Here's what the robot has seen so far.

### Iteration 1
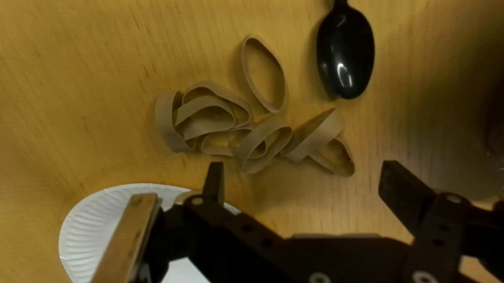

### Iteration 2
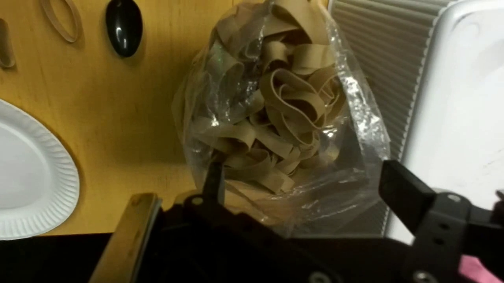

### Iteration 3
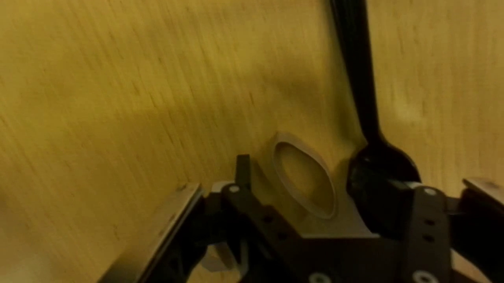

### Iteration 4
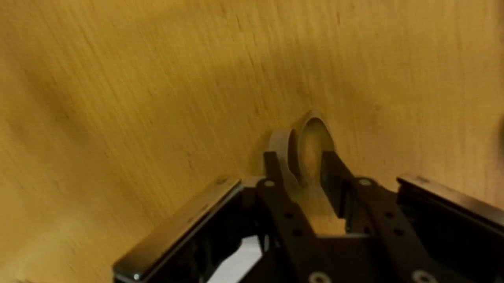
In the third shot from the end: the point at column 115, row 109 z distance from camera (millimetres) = 338
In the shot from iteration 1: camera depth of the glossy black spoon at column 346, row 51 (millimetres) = 179
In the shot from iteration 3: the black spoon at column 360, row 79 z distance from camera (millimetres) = 139
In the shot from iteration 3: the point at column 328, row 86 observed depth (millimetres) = 146
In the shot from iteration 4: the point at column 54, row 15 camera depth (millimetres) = 197
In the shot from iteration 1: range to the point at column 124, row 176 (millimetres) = 256
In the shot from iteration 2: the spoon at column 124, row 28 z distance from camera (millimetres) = 281
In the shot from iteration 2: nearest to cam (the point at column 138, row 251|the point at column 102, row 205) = point at column 138, row 251
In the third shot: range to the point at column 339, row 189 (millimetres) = 168
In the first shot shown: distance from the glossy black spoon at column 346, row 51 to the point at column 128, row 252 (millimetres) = 160
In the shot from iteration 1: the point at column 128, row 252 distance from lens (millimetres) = 86
